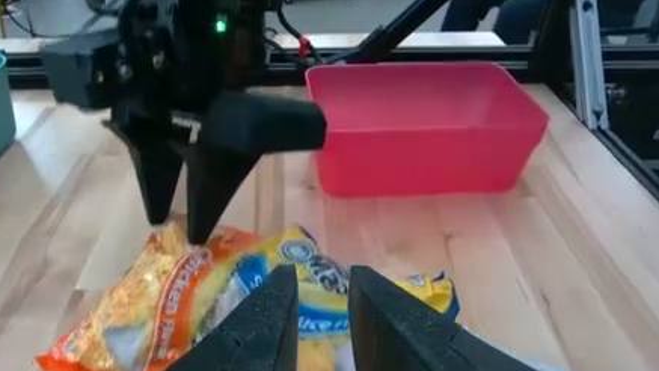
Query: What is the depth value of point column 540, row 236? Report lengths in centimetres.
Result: 38.2
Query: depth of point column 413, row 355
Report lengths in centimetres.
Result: 6.8
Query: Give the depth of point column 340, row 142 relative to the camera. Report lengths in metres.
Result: 0.374
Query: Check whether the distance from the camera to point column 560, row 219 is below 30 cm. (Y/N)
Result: N
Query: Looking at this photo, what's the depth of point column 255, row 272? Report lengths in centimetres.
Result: 27.8
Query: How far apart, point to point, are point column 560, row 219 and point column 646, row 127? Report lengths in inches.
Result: 13.1
